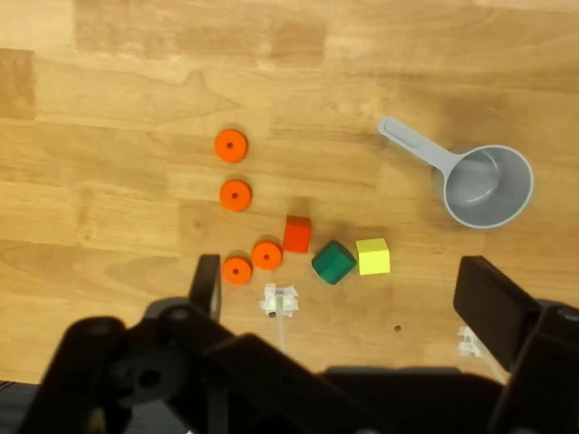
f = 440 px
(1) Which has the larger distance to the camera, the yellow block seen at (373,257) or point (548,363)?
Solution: The yellow block seen at (373,257).
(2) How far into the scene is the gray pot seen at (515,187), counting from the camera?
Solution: 48.2 centimeters.
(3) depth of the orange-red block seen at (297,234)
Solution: 50.0 centimeters.
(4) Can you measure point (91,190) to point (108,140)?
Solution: 6.7 centimeters.
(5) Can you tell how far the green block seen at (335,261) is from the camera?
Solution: 50.3 centimeters.
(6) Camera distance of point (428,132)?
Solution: 50.0 centimeters.
